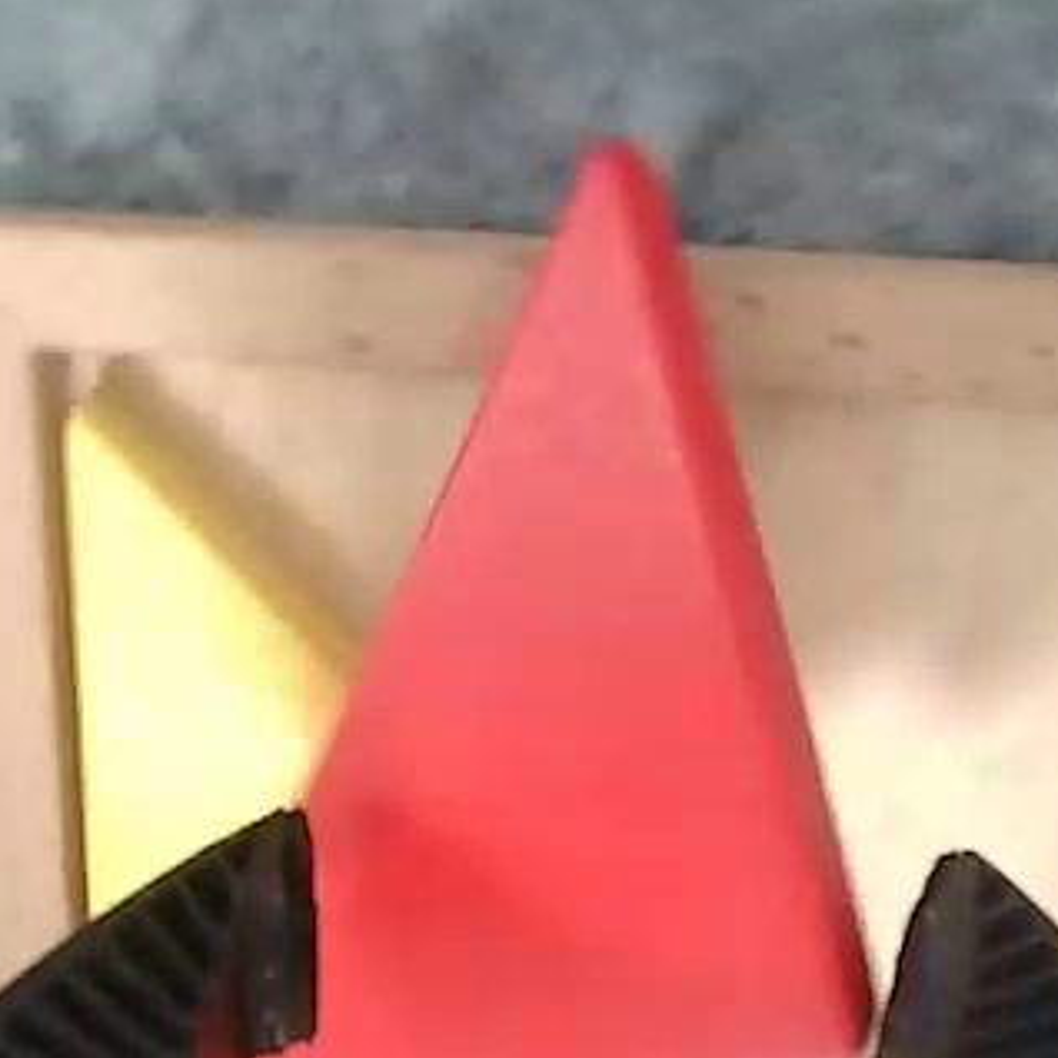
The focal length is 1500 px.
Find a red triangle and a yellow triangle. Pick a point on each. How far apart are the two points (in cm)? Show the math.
Red triangle: pixel (573, 840), depth ≈ 11.5 cm
Yellow triangle: pixel (211, 680), depth ≈ 12.9 cm
Gap in the image plane ≈ 3.2 cm
Depth gap = 12.9 − 11.5 = 1.4 cm
Straight-line distance = √(gap in the image plane² + depth gap²) = √(3.2² + 1.4²) = 3.5 cm
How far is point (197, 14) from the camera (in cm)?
11.9
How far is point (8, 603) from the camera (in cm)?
13.0
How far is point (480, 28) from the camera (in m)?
0.12
